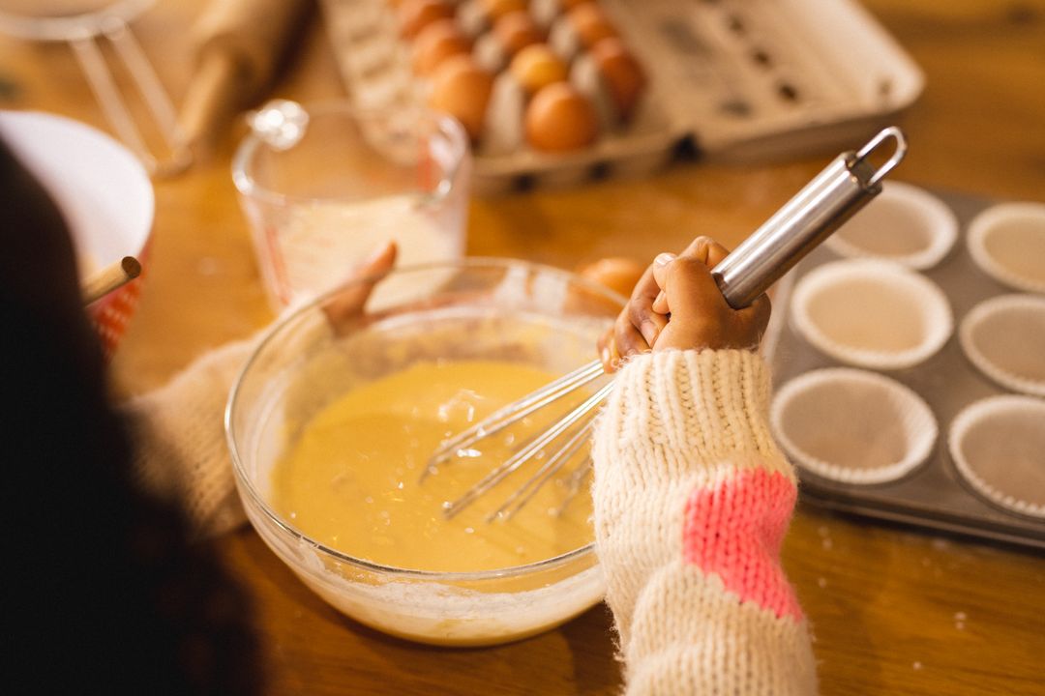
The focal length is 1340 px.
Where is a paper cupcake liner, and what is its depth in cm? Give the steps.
Pixel: (852, 425)
Edge pixels: (771, 409), (935, 441)
Size in the image = √((935 − 771)² + (441 − 409)²) = 167 px
Real size ≈ 8.5 cm
Depth = focal length × real size / size in the image = 1340 × 8.5 / 167 = 68.2 cm
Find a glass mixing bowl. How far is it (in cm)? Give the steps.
Pixel: (392, 346)
Edge pixels: (410, 638), (420, 268)
Size in the image = √((420 − 410)² + (638 − 268)²) = 370 px
Real size ≈ 17.7 cm
Depth = focal length × real size / size in the image = 1340 × 17.7 / 370 = 64.1 cm
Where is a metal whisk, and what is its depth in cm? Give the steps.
Pixel: (734, 289)
Edge pixels: (446, 514), (902, 139)
Size in the image = √((902 − 446)² + (514 − 139)²) = 590 px
Real size ≈ 21.3 cm
Depth = focal length × real size / size in the image = 1340 × 21.3 / 590 = 48.4 cm
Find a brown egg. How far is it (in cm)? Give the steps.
Pixel: (462, 92)
Edge pixels: (448, 57), (478, 139)
Size in the image = √((478 − 448)² + (139 − 57)²) = 87 px
Real size ≈ 5.5 cm
Depth = focal length × real size / size in the image = 1340 × 5.5 / 87 = 84.7 cm
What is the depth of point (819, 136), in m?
0.88
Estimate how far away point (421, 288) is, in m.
0.67
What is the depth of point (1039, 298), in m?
0.72
